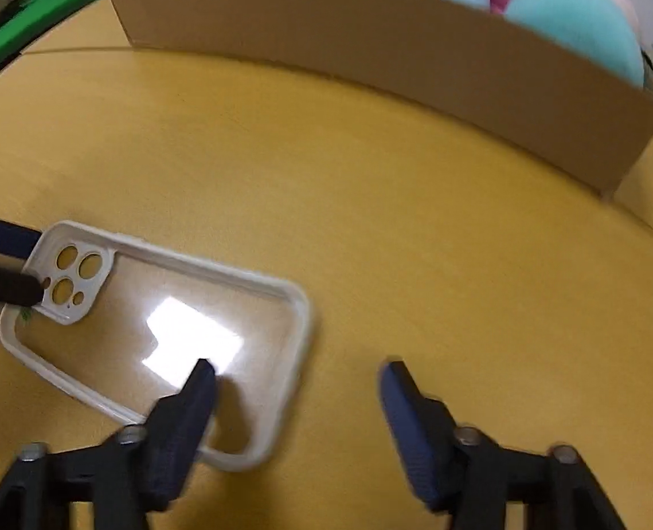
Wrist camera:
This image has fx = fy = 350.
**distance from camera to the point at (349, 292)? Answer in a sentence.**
The point at (349, 292) is at a depth of 0.147 m.

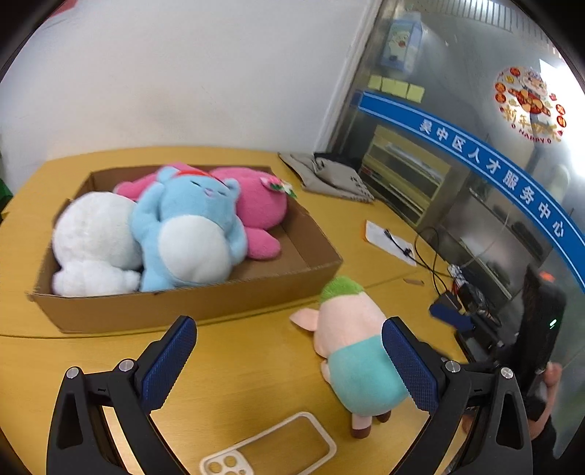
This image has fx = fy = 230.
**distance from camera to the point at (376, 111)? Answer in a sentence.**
The point at (376, 111) is at a depth of 0.859 m.

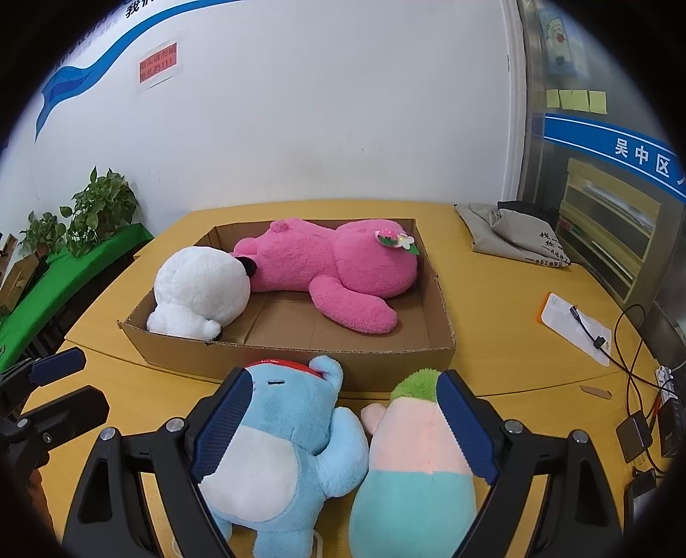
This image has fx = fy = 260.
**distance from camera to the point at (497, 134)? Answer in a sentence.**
The point at (497, 134) is at a depth of 0.718 m.

